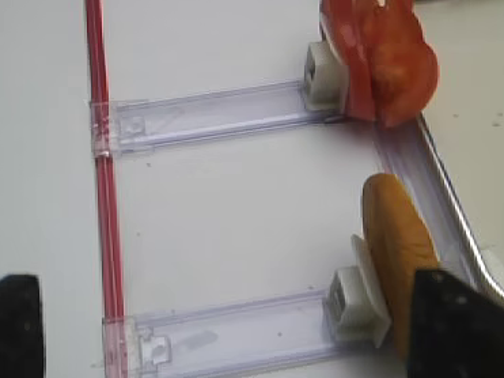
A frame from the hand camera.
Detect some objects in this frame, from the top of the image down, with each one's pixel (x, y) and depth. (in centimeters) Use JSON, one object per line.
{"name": "red tomato", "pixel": [378, 25], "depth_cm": 38.9}
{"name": "red tomato", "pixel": [405, 76], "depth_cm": 36.8}
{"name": "white plastic block", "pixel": [325, 78], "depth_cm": 38.4}
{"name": "clear plastic strip", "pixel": [120, 128], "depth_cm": 41.0}
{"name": "clear plastic strip", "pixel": [404, 151], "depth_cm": 39.2}
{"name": "round flatbread", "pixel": [400, 244], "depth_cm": 26.0}
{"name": "white plastic block", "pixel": [355, 309], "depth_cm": 30.0}

